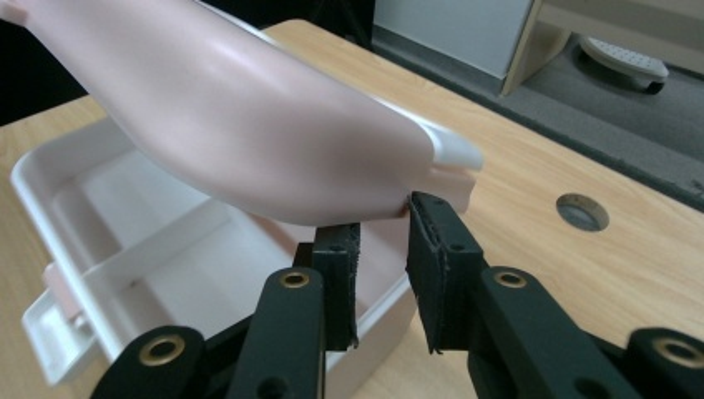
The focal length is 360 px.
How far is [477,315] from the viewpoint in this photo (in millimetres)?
73

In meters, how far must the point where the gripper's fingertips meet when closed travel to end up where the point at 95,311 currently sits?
0.140

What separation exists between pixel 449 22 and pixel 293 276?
1.718 meters

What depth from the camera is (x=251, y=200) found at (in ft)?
0.267

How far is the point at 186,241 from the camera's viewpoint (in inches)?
8.32

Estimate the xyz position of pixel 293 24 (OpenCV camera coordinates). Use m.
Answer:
(-0.102, -0.304, 0.626)

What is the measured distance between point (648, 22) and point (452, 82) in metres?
0.680

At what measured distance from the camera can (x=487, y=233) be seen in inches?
13.33

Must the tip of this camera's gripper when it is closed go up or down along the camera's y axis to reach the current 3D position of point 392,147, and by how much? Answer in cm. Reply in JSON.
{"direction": "up", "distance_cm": 2.0}

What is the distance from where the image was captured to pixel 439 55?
1.650m

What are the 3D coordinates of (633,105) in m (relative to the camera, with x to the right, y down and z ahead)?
(1.166, -0.386, 1.480)

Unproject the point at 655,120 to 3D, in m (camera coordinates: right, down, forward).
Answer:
(1.199, -0.310, 1.414)

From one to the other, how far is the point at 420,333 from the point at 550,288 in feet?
0.394

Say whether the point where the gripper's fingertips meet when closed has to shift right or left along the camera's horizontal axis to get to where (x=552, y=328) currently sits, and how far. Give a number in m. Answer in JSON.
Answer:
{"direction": "right", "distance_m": 0.023}

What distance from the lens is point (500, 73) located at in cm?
149.4

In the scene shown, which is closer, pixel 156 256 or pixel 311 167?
pixel 311 167

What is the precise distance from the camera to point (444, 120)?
17.86 inches

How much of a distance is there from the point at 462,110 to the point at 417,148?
401mm

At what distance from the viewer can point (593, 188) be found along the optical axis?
38.0cm

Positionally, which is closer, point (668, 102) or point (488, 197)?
point (488, 197)

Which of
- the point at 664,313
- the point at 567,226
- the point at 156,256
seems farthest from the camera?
the point at 567,226

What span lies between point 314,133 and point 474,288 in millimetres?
46

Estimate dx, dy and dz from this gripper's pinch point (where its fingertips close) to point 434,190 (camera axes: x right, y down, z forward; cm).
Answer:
(2.1, -1.0, 1.8)

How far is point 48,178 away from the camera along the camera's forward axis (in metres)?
0.223

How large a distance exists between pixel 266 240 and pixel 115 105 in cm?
14.9

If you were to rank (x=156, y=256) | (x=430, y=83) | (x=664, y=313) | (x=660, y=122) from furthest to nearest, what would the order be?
(x=660, y=122) → (x=430, y=83) → (x=664, y=313) → (x=156, y=256)

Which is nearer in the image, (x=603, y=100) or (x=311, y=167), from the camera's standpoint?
(x=311, y=167)
